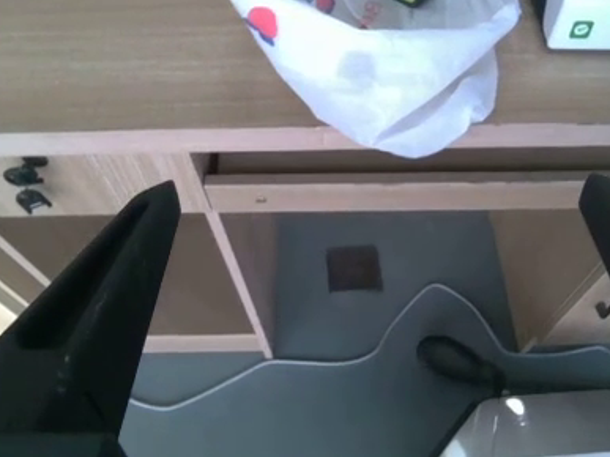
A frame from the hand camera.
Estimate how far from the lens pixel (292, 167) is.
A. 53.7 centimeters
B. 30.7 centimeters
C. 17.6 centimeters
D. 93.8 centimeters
A
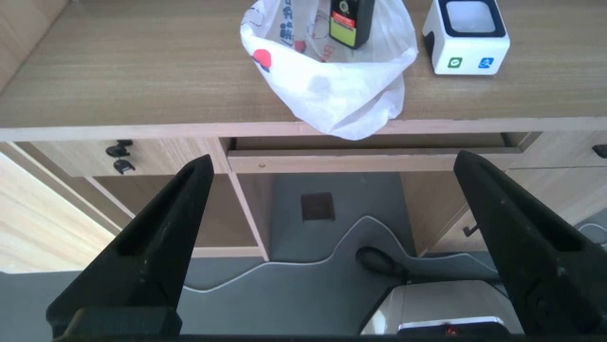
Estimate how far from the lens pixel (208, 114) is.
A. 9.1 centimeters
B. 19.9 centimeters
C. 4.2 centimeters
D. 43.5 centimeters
D
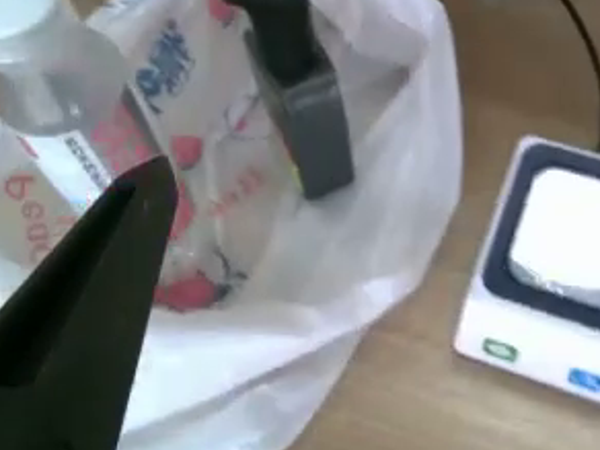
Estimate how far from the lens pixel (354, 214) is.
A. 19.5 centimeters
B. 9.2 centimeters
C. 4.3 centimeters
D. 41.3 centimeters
D
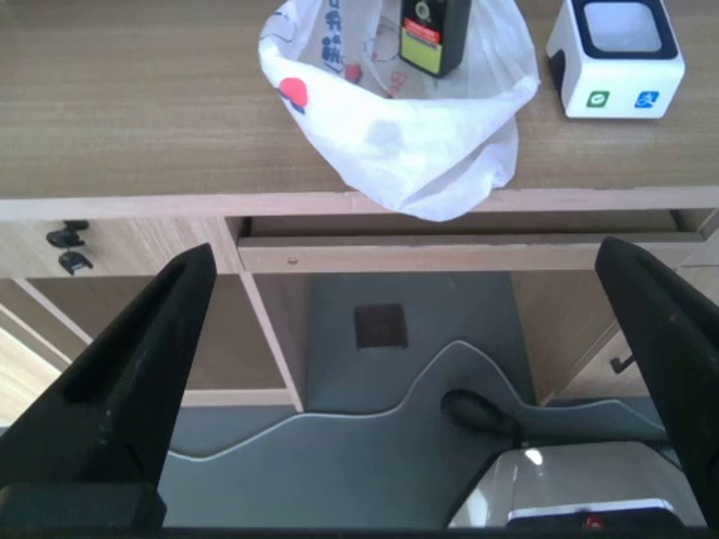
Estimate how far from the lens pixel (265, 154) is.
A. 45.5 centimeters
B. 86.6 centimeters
A
